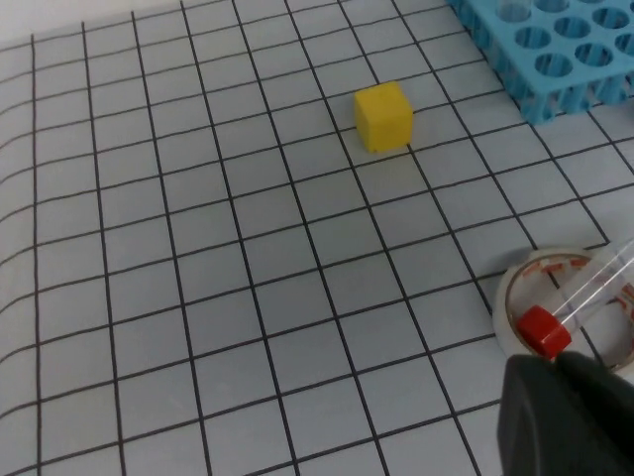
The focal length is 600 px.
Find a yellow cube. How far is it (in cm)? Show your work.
Position in the image: (383, 114)
Opposite edges: (375, 87), (393, 148)
Span in the image = √((393 - 375)² + (148 - 87)²) = 64 px
Real span ≈ 4.9 cm
Distance = focal length · real span / span in the image = 600 · 4.9 / 64 = 45.9 cm
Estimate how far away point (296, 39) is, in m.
0.574
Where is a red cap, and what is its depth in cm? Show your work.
Position in the image: (540, 327)
Opposite edges: (530, 345), (556, 319)
Span in the image = √((556 - 530)² + (345 - 319)²) = 37 px
Real span ≈ 2.3 cm
Distance = focal length · real span / span in the image = 600 · 2.3 / 37 = 37.3 cm
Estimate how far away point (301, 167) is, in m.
0.481
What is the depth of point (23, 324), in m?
0.413
